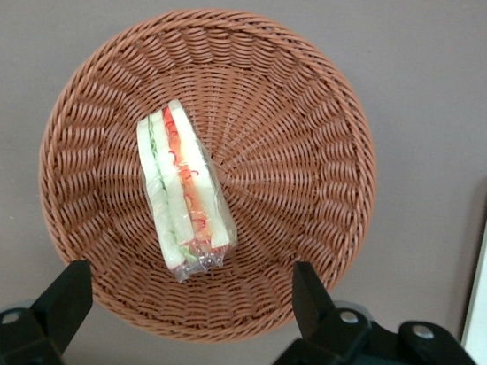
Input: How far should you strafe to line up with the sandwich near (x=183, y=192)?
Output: 1.4 centimetres to the left.
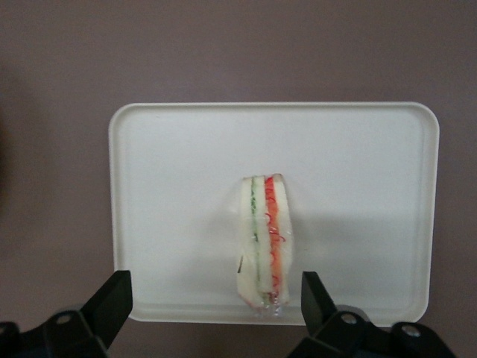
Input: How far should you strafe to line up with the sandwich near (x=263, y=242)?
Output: 3.6 centimetres to the right.
